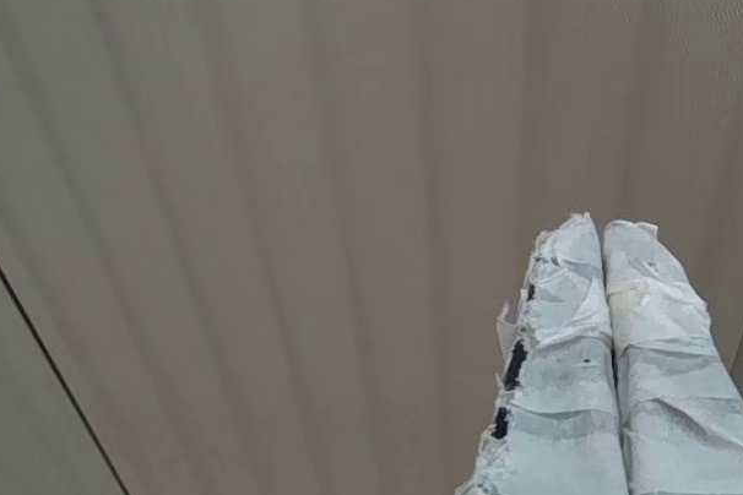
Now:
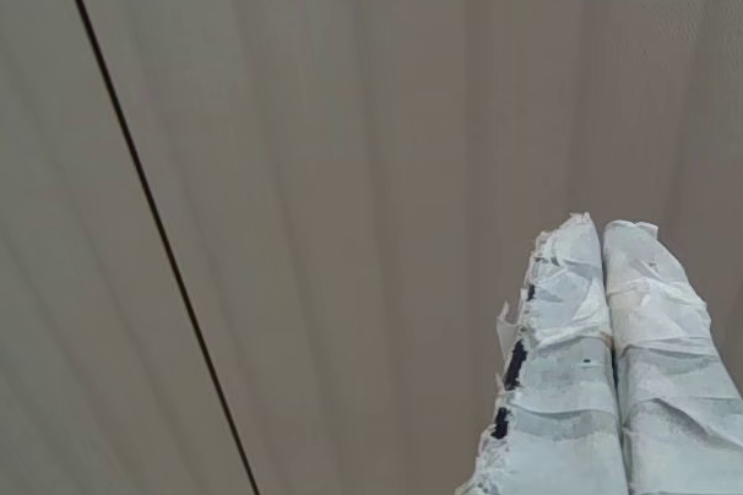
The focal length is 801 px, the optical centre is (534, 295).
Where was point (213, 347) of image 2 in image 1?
[30, 316]
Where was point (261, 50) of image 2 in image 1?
[4, 21]
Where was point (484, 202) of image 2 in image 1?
[249, 174]
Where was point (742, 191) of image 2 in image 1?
[492, 164]
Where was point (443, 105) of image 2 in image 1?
[186, 77]
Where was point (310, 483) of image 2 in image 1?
[154, 455]
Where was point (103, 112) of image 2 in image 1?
out of view
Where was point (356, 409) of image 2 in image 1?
[179, 381]
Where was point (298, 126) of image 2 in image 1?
[56, 97]
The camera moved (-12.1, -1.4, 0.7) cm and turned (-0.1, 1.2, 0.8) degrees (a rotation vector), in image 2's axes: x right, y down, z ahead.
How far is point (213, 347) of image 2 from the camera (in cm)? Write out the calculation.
Same point in image 1: (30, 316)
Lens distortion: small
With the camera's turn undone = (30, 316) rotated by (0.1, -1.2, -0.8) degrees = (7, 322)
Disparity in x = 7 − 213 = -206 px
Pixels from centre = 7 − 534 = -527 px
Depth = (focal length × move right − pixels from centre × move ahead) ÷ disparity = (801 × (-12.1) − (-527) × 0.7) ÷ (-206) = (-9692.1 − (-368.9)) ÷ (-206) = -9323.2 ÷ (-206) = 45.3 cm
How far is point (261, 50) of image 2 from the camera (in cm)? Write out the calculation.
Same point in image 1: (4, 21)
Lens distortion: small
With the camera's turn undone = (4, 21) rotated by (0.1, -1.2, -0.8) degrees = (-25, 23)
Disparity in x = -25 − 261 = -286 px
Pixels from centre = -25 − 534 = -559 px
Depth = (focal length × move right − pixels from centre × move ahead) ÷ disparity = (801 × (-12.1) − (-559) × 0.7) ÷ (-286) = (-9692.1 − (-391.3)) ÷ (-286) = -9300.8 ÷ (-286) = 32.5 cm
